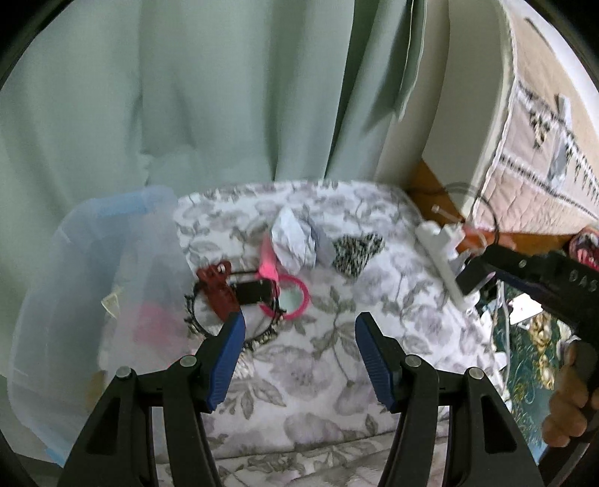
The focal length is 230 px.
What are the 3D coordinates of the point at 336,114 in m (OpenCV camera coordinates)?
(0.068, -0.254, 0.347)

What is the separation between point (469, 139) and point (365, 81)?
20.5 centimetres

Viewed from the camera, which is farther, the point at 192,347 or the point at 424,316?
the point at 424,316

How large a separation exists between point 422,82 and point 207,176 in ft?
1.560

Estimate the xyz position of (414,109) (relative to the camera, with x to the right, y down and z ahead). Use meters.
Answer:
(0.232, -0.296, 0.346)

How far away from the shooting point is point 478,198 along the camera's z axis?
306 mm

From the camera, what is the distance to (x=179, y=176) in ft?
1.371

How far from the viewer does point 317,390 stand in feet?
0.797

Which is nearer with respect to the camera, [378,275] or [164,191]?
[164,191]

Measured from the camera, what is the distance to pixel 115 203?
21.8 centimetres

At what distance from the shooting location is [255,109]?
351mm

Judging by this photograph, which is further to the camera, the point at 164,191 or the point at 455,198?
the point at 455,198

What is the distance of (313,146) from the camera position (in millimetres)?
405

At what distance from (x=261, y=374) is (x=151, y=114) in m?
0.462

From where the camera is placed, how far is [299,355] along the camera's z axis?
0.273 metres

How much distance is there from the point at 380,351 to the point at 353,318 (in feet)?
0.775

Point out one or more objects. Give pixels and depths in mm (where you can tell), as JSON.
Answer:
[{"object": "crumpled white paper", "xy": [294, 240], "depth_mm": 305}, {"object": "black-and-white scrunchie", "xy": [358, 249], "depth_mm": 332}, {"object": "pink round hand mirror", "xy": [290, 298]}, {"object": "translucent blue-rimmed container", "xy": [86, 300]}, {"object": "black lacy band", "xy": [252, 292]}, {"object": "floral cloth", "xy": [318, 382], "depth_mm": 250}]

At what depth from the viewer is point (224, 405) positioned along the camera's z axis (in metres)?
0.222
